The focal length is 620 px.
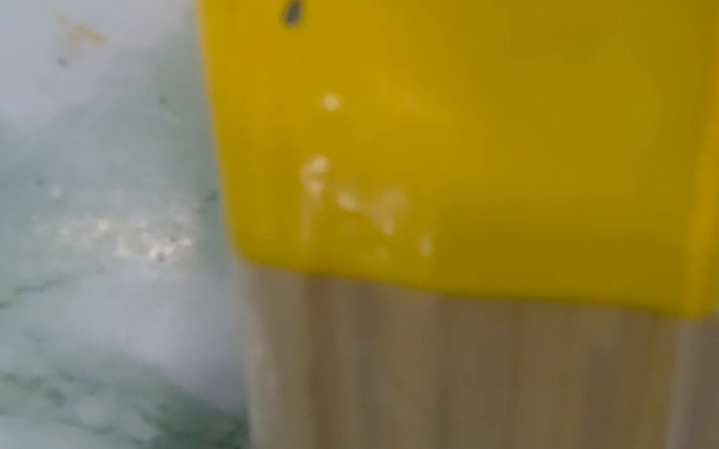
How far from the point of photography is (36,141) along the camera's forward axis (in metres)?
0.082

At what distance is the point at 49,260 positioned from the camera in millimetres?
88

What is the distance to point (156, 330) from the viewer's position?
9.0cm

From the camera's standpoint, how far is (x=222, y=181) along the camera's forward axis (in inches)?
3.16

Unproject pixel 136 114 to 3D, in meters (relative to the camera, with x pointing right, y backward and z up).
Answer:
(-0.026, -0.079, 0.013)

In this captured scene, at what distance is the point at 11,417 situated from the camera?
0.326 ft

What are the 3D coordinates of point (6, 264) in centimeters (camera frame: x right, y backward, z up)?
(-4.5, -8.9, -0.4)

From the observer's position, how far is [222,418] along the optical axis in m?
0.095

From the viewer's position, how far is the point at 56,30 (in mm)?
76

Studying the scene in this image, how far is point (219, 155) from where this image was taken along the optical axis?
7.9 centimetres

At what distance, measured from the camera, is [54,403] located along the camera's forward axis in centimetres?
9.7
